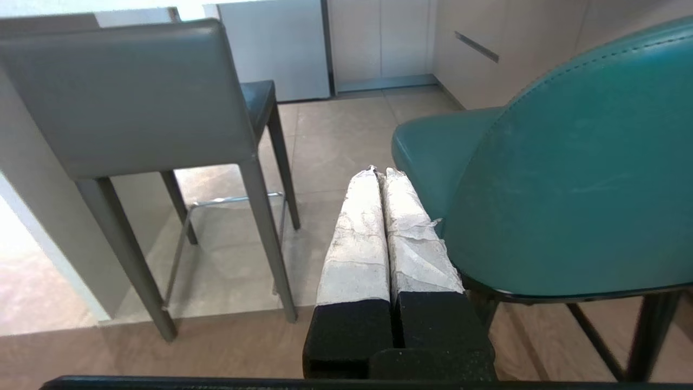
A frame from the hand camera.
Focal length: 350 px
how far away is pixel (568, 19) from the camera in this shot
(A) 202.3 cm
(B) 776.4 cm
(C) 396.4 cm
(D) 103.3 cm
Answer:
D
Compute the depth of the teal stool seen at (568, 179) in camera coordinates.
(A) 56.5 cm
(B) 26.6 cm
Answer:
B
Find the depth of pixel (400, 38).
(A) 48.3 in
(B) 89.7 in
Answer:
B
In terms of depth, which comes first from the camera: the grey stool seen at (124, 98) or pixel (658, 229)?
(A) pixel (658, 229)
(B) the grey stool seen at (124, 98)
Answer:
A
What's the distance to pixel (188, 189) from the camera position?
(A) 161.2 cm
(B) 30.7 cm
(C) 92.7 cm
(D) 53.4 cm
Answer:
A
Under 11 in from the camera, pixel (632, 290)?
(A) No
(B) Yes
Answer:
A
